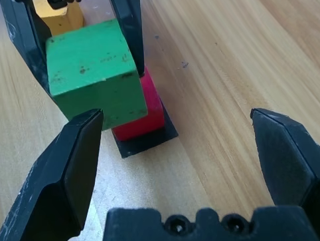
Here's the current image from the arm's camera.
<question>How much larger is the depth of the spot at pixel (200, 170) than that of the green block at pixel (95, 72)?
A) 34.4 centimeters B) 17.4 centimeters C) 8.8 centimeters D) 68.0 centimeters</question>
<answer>C</answer>
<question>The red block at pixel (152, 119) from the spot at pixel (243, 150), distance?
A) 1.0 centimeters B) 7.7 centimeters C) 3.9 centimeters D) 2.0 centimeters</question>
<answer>B</answer>
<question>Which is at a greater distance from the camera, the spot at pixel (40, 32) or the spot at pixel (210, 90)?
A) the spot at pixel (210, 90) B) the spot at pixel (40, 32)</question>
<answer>A</answer>
